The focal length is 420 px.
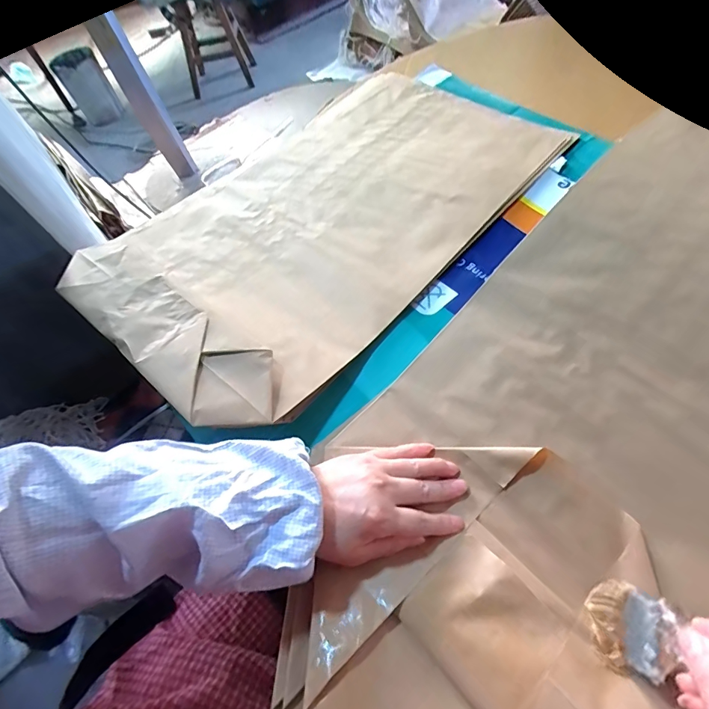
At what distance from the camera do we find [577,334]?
37.4 centimetres

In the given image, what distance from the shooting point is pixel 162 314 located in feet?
1.44

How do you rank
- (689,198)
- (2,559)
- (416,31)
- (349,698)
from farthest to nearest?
(416,31) > (689,198) > (349,698) > (2,559)

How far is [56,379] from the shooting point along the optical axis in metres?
0.65

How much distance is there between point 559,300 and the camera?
387 mm

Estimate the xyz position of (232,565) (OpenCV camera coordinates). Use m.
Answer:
(-0.083, 0.145, 0.285)

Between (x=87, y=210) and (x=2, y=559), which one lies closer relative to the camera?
(x=2, y=559)

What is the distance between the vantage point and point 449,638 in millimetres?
290

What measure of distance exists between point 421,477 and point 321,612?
0.411ft

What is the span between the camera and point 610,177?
0.40 metres

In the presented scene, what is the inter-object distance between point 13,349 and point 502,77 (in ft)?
3.06

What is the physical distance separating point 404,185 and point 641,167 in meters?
0.27

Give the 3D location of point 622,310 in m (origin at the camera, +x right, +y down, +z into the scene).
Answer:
(0.238, -0.039, 0.370)

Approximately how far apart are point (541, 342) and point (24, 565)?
1.349ft

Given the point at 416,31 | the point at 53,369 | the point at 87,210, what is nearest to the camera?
the point at 53,369

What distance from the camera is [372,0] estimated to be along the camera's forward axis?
5.123ft

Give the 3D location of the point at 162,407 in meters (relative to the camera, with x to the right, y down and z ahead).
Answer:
(-0.284, 0.078, 0.616)

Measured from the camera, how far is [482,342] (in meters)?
0.40

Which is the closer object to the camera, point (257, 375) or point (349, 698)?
point (349, 698)

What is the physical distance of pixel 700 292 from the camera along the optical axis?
1.179 ft

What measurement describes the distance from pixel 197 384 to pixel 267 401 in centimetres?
6.8

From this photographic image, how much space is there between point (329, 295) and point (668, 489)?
1.181ft
